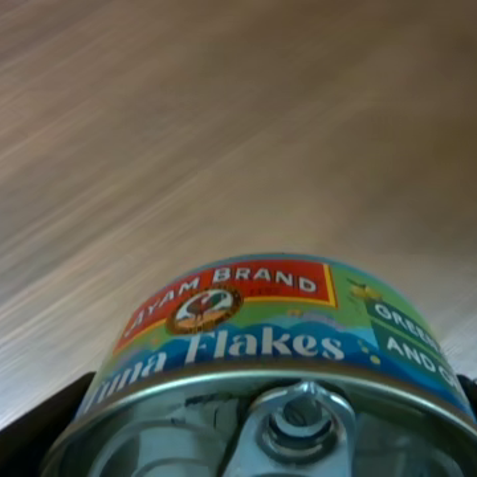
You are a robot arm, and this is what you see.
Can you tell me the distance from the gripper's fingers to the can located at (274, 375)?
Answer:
3.8 centimetres
